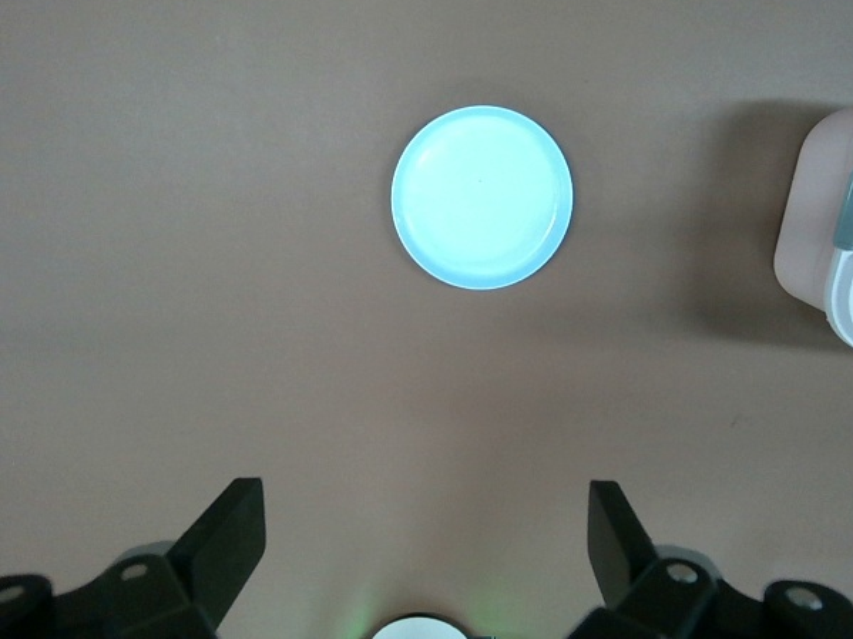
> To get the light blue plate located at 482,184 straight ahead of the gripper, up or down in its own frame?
Go up.
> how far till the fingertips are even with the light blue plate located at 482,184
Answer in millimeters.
Still 418 mm.
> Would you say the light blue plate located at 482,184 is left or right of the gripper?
right
